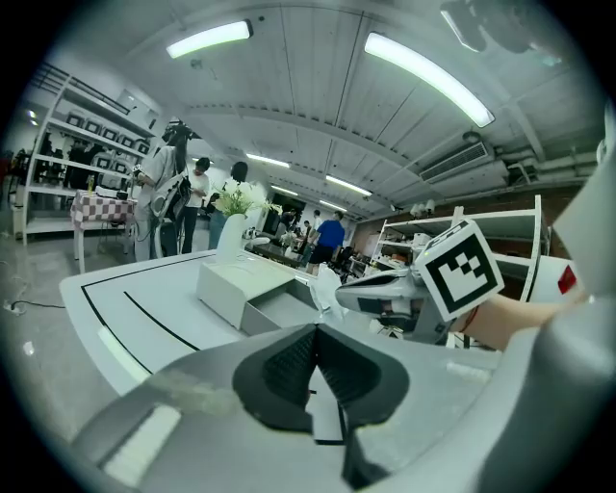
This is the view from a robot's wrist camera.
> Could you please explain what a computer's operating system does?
An operating system manages a computer's hardware and lets other programs run on it.
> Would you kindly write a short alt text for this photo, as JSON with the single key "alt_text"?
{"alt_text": "Fisheye view from a gripper over a white surface in a busy indoor workspace"}
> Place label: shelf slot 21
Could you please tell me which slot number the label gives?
Slot 21
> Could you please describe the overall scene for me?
This is a wide fisheye view of an indoor workspace with long bright ceiling lights and shelves along the sides. Several people are standing in the background, and there is a pale surface with black lines and an open box in front. A hand-held device with a black-and-white square marker is visible on the right.
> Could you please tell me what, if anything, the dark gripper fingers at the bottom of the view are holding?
The dark gripper fingers don't appear to be holding anything.
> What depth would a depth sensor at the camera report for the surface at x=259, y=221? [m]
about 4.51 meters
